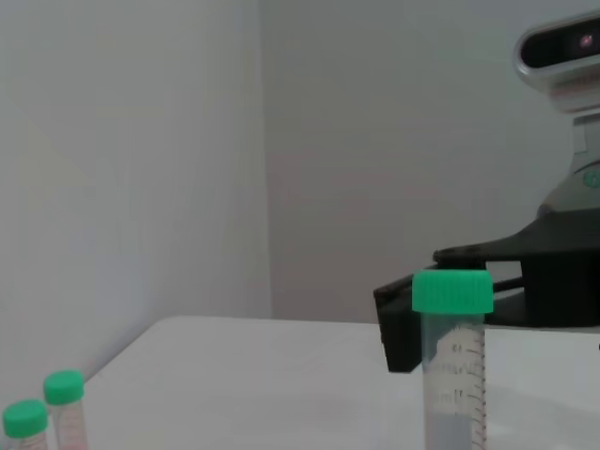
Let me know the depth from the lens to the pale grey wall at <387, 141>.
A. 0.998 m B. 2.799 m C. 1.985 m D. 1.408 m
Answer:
A
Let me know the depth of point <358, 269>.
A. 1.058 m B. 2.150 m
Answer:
A
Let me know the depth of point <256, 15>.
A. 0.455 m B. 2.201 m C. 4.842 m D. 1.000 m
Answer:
D
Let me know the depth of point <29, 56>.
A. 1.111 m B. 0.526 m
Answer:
B
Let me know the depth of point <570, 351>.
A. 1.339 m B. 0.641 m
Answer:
B
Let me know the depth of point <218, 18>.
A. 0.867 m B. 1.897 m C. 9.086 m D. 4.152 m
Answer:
A
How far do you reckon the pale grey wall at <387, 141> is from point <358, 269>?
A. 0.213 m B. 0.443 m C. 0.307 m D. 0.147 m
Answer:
A
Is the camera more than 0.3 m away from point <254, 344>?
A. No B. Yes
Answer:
B
